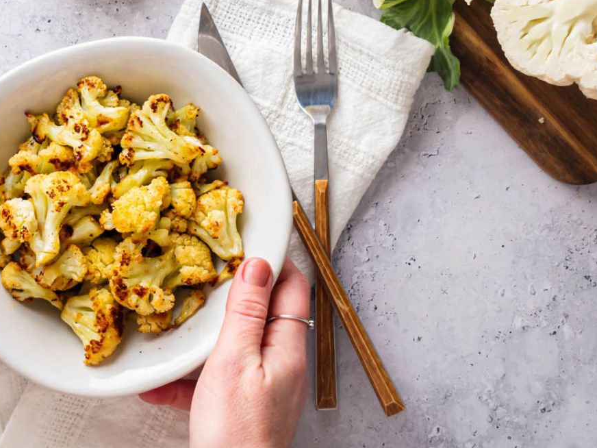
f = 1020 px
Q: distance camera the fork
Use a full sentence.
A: The photo places the fork at a depth of 517 millimeters.
